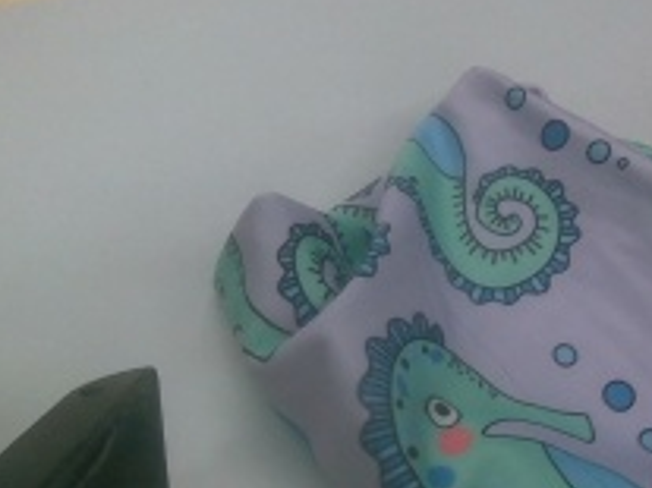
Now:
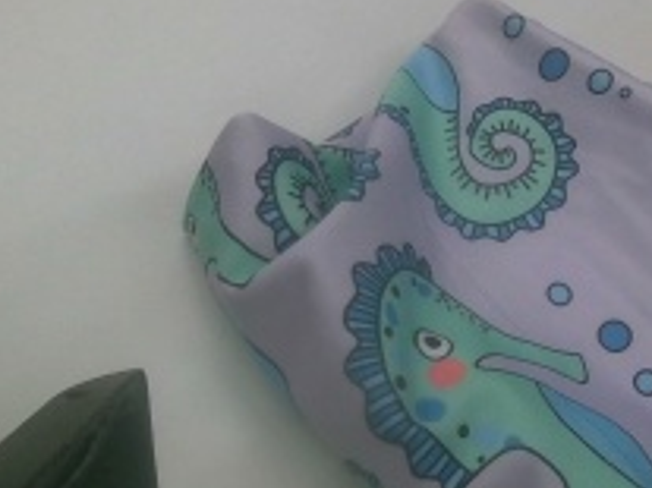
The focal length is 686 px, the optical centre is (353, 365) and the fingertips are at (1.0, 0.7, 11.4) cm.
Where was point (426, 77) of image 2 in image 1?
[434, 145]
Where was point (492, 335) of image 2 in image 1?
[501, 400]
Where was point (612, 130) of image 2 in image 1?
[612, 198]
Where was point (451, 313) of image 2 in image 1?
[462, 378]
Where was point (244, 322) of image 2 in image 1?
[269, 391]
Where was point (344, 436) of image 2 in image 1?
out of view
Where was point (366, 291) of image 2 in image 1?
[379, 365]
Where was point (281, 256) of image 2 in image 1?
[302, 330]
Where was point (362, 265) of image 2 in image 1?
[374, 341]
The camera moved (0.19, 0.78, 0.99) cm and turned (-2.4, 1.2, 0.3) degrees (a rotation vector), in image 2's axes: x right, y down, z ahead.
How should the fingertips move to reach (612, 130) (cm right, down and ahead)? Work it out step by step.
In image 1: (612, 198)
Lens distortion: small
With the camera's turn undone = (612, 198) rotated by (2.4, -1.2, -0.3) degrees = (598, 167)
Disparity in y = 167 − 130 = 37 px
Pixels from centre = 167 − 365 = -198 px
Depth = (focal length × move down − pixels from centre × move ahead) / disparity = (686 × 0.78 − (-198) × 0.99) / 37 = (535.08 − (-196.02)) / 37 = 731.1 / 37 = 19.8 cm
Right of the camera = (x − centre x) × depth / focal length = (612 − 353) × 19.8 / 686 = 7.5 cm
Down from the camera = (y − centre y) × depth / focal length = (130 − 365) × 19.8 / 686 = -6.8 cm
Offset = (right, down, depth) − fingertips = (7.5, -6.8, 19.8) − (1.0, 0.7, 11.4) = (6.5, -7.5, 8.4) cm
Between the fingers? no
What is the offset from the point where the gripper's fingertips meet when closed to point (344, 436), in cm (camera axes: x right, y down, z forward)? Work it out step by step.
In image 1: out of view, so can't triangulate
Estimated depth ≈ 14.7 cm
Right of the camera = (x − centre x) × depth / focal length = (344 − 353) × 14.7 / 686 = -0.2 cm
Down from the camera = (y − centre y) × depth / focal length = (436 − 365) × 14.7 / 686 = 1.5 cm
Offset = (right, down, depth) − fingertips = (-0.2, 1.5, 14.7) − (1.0, 0.7, 11.4) = (-1.2, 0.8, 3.3) cm
Between the fingers? no
